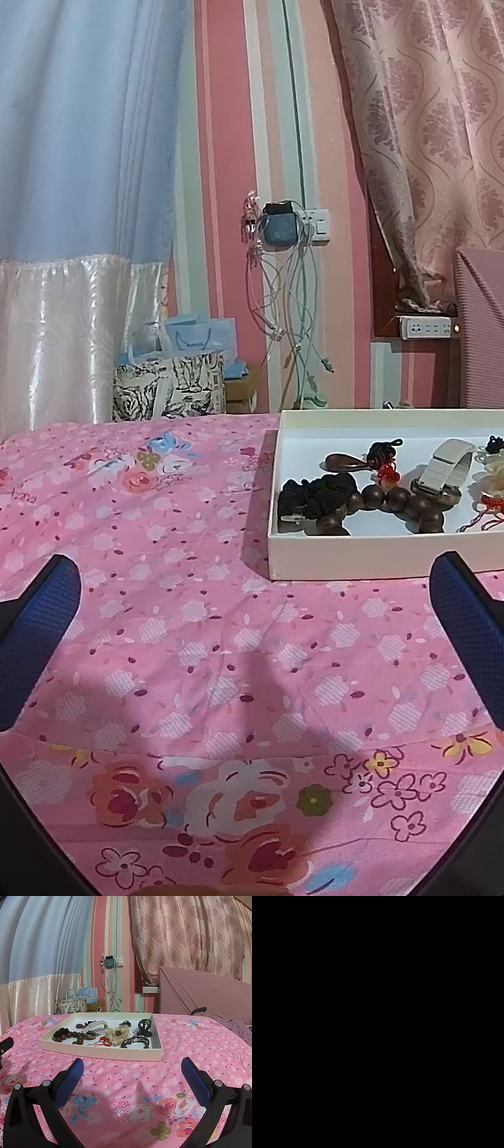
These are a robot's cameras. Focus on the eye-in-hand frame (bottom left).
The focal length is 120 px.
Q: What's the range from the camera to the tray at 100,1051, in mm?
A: 250 mm
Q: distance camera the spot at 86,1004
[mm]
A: 876 mm
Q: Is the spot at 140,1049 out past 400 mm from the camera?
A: no
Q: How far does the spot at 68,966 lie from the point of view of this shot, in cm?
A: 88.9 cm
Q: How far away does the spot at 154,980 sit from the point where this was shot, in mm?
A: 1081 mm
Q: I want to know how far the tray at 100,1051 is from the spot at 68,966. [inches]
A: 37.8 in
